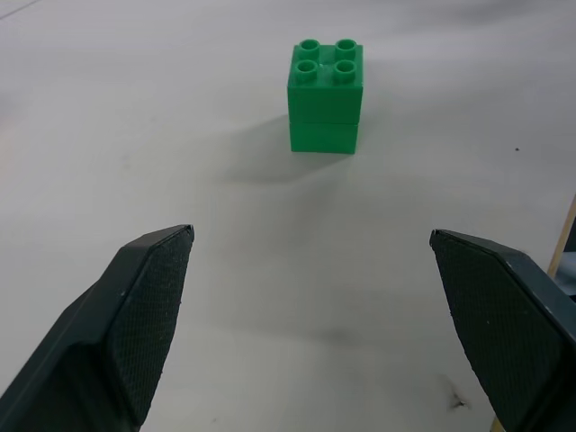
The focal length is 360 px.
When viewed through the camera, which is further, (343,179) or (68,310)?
(343,179)

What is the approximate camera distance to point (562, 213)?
14.4 centimetres

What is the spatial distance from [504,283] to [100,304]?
7.6 cm

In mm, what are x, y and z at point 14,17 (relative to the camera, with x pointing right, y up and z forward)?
(-250, 183, 320)

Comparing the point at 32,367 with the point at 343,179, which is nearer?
the point at 32,367

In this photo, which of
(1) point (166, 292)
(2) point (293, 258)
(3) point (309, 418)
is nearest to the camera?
(1) point (166, 292)

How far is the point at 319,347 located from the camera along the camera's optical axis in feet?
0.395

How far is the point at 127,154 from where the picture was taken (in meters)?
0.192

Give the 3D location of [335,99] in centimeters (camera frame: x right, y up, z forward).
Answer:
(2.1, 5.2, 15.5)

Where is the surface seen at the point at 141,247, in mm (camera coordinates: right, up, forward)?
(-31, -6, 75)

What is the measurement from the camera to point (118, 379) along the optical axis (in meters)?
0.060

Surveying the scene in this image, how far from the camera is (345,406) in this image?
10.6 cm

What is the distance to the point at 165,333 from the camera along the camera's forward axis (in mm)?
79

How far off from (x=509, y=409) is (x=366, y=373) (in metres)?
0.049

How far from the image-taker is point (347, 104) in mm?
156

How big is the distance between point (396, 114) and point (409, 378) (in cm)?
13.3

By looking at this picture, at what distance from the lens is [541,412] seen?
6.1 cm

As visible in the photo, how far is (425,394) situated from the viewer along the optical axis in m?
0.103

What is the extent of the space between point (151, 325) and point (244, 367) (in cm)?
5.4

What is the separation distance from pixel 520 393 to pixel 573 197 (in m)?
0.120

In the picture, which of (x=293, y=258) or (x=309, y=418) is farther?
(x=293, y=258)

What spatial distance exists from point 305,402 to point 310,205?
0.263 ft

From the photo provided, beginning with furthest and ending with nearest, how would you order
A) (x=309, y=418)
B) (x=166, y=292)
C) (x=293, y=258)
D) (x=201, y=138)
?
(x=201, y=138), (x=293, y=258), (x=309, y=418), (x=166, y=292)
